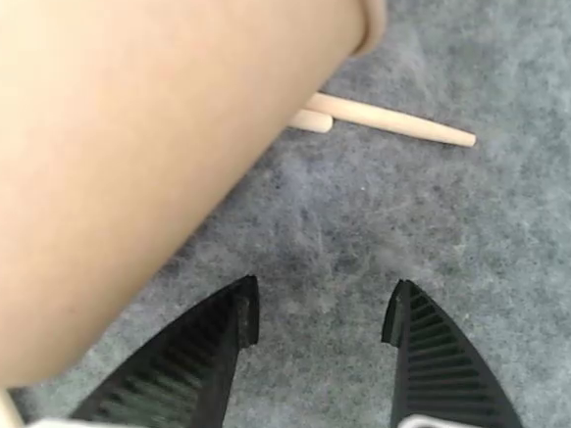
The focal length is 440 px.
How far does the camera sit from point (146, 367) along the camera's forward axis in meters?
0.087

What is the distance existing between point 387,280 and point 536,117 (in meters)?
0.069

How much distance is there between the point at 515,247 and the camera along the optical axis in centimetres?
14.7

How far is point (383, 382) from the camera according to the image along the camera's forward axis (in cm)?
14.5

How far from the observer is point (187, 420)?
0.077 metres

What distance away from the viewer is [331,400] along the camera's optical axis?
0.469ft

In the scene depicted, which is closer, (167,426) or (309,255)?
(167,426)

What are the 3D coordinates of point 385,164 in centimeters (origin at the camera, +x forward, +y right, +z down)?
(13.5, 3.0, -1.5)

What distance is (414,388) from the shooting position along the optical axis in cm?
9.8

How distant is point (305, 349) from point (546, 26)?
124 millimetres

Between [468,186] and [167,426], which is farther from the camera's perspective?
[468,186]

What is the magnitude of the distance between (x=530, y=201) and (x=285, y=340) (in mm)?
91

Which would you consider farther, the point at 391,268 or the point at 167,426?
the point at 391,268

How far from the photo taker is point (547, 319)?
0.151m

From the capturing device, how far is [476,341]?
0.487 feet

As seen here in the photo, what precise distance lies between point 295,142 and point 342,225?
1.14 inches

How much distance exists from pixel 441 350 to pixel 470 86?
8.0cm

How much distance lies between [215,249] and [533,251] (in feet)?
0.340

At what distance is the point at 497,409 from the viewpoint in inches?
3.54

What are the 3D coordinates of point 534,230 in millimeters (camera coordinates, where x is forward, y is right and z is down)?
(148, 81, 5)

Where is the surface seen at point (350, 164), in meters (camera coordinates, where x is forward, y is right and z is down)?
(0.134, 0.020, -0.015)
